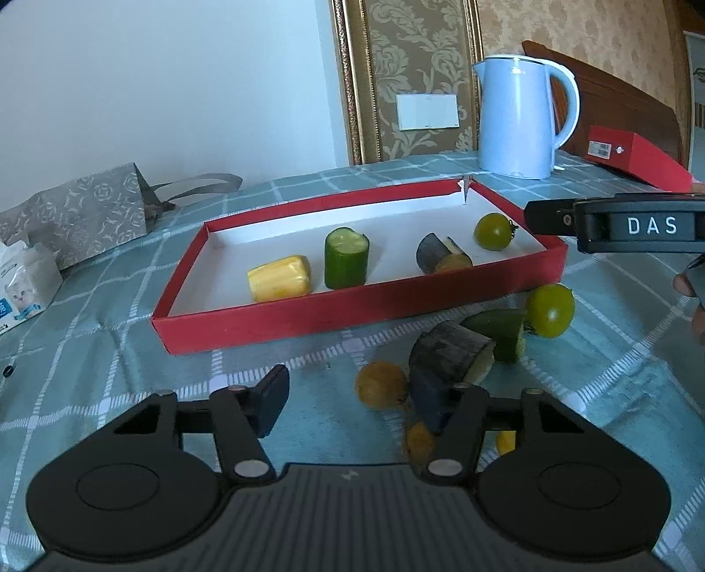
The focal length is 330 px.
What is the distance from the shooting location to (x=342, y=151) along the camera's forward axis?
719 mm

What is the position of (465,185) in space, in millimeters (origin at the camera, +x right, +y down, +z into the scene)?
(140, -132, 369)

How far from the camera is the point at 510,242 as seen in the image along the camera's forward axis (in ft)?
0.95

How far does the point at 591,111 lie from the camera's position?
0.80 metres

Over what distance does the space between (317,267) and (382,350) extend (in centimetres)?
11.5

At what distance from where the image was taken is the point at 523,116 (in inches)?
18.17

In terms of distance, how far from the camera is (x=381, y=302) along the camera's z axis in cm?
21.1

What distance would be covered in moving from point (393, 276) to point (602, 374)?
176 mm

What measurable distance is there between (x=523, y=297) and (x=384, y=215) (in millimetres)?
194

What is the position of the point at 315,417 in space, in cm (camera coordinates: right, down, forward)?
(-1.8, 6.5, 16.5)

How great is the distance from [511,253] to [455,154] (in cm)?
47.7

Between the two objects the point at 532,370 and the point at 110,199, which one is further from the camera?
the point at 110,199

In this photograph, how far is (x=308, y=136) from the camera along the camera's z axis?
73.1 cm

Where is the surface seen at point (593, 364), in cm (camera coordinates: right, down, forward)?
(15.3, 4.4, 16.3)

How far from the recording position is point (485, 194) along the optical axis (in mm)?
337

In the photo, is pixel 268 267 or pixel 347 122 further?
pixel 347 122

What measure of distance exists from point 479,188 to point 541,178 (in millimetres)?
273

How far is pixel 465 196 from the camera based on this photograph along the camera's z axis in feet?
1.24

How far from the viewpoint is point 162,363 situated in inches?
8.05

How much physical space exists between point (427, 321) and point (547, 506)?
0.584 feet

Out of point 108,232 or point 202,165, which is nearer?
point 108,232

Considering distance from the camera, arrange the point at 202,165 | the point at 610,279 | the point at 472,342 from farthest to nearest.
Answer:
the point at 202,165 > the point at 610,279 > the point at 472,342

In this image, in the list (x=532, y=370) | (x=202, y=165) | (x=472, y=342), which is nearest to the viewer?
(x=472, y=342)
